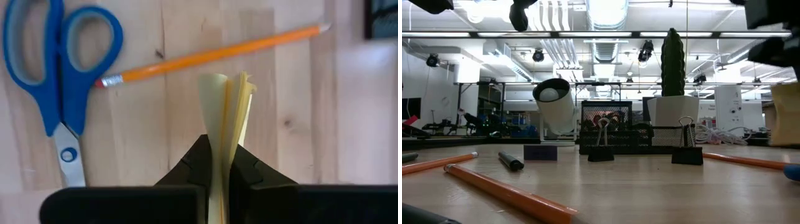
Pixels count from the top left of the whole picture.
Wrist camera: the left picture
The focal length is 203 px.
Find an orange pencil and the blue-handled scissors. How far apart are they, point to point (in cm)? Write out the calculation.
Orange pencil: pixel (211, 55), depth ≈ 15.4 cm
Blue-handled scissors: pixel (59, 81), depth ≈ 13.9 cm
Gap in the image plane ≈ 10.9 cm
Depth gap = 15.4 - 13.9 = 1.5 cm
Straight-line distance = √(gap in the image plane² + depth gap²) = √(10.9² + 1.5²) = 11.0 cm
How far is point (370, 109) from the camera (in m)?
0.178
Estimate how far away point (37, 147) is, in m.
0.149
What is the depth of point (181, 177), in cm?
6.3
